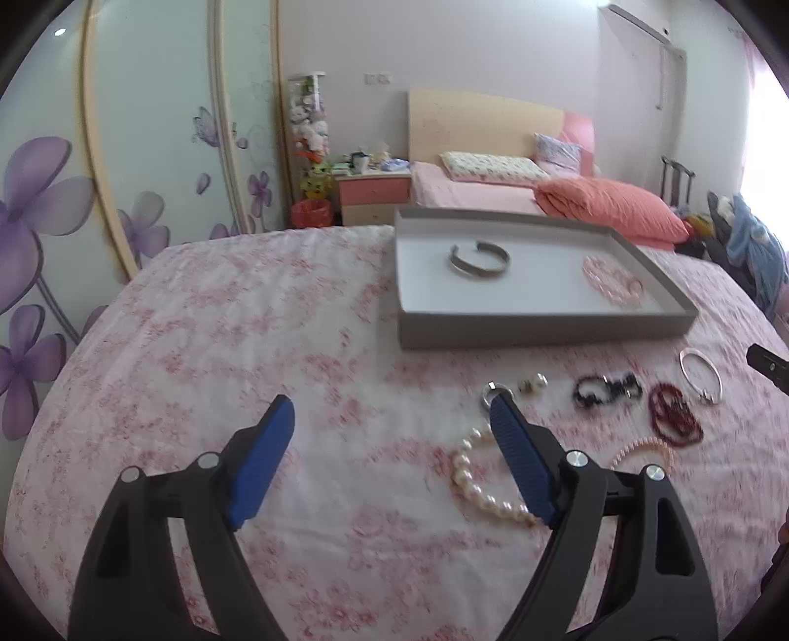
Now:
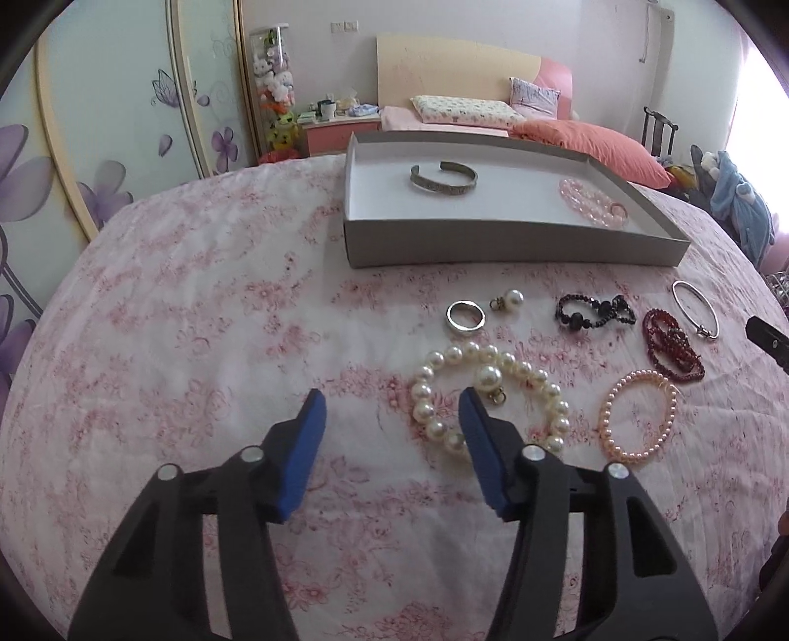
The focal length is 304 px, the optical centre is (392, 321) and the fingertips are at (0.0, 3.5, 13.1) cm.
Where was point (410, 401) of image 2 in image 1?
[452, 468]
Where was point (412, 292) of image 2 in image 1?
[454, 375]
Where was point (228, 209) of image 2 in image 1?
[280, 274]
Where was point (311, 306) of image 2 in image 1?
[367, 383]
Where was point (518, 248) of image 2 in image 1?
[544, 336]
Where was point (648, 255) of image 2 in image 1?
[659, 330]
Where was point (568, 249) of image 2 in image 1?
[587, 333]
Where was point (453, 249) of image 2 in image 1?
[489, 337]
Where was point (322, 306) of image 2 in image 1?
[377, 384]
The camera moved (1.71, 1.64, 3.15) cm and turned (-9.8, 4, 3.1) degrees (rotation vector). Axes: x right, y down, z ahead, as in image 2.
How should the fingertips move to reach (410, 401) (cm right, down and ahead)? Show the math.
In image 1: (452, 468)
Lens distortion: too large to triangulate
Depth by eye ≈ 13.2 cm
Right of the camera = (x - centre x) × depth / focal length = (410 - 392) × 13.2 / 304 = 0.8 cm
Down from the camera = (y - centre y) × depth / focal length = (401 - 321) × 13.2 / 304 = 3.5 cm
Offset = (right, down, depth) - fingertips = (0.8, 3.5, 13.2) - (0.0, 3.5, 13.1) = (0.8, 0.0, 0.1) cm
Between the fingers? yes
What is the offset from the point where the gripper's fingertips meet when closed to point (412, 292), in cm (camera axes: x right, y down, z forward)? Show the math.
In image 1: (454, 375)
Lens distortion: too large to triangulate
Depth by eye ≈ 17.6 cm
Right of the camera = (x - centre x) × depth / focal length = (412 - 392) × 17.6 / 304 = 1.2 cm
Down from the camera = (y - centre y) × depth / focal length = (292 - 321) × 17.6 / 304 = -1.7 cm
Offset = (right, down, depth) - fingertips = (1.2, -1.7, 17.6) - (0.0, 3.5, 13.1) = (1.2, -5.2, 4.5) cm
Between the fingers? no
